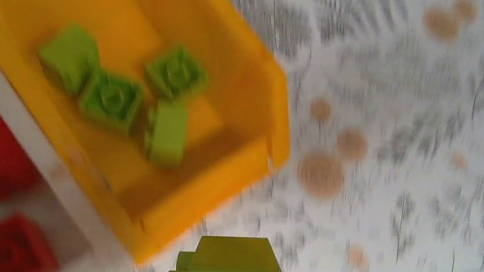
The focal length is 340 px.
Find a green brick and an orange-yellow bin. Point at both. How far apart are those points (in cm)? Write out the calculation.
Green brick: pixel (69, 57), depth ≈ 20.6 cm
Orange-yellow bin: pixel (139, 15), depth ≈ 25.8 cm
Difference across the image ≈ 6.0 cm
Depth difference = 25.8 - 20.6 = 5.2 cm
Distance = √(difference across the image² + depth difference²) = √(6.0² + 5.2²) = 7.9 cm
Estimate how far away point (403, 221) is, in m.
0.272
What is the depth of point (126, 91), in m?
0.221
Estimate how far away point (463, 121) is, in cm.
31.1
